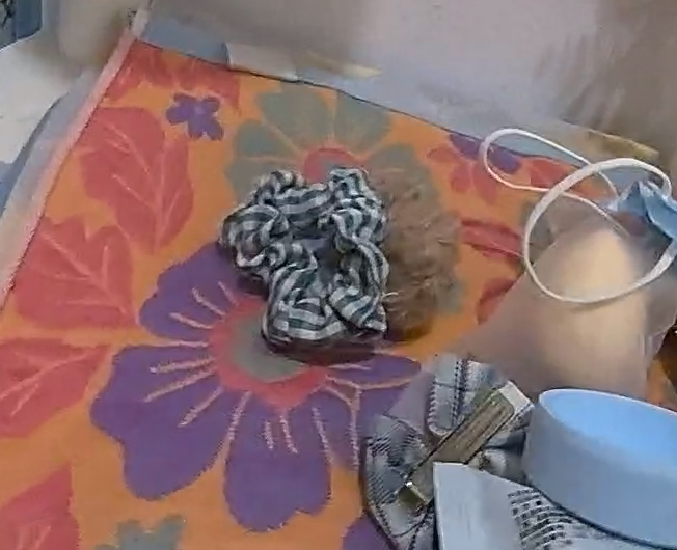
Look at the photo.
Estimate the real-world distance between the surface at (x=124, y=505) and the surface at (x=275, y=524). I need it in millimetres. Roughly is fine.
~41 mm
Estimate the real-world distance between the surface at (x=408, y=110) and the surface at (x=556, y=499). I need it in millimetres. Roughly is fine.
~236 mm
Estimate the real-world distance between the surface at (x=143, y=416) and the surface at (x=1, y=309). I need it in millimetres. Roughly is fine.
~64 mm
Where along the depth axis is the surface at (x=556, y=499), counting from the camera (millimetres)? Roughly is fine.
~141 mm
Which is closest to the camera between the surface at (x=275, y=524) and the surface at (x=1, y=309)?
the surface at (x=275, y=524)
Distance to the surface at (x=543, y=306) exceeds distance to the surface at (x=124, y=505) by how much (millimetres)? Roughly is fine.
~43 mm
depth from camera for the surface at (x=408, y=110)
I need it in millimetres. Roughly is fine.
~330 mm
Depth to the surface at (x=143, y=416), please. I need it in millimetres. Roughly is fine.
~175 mm
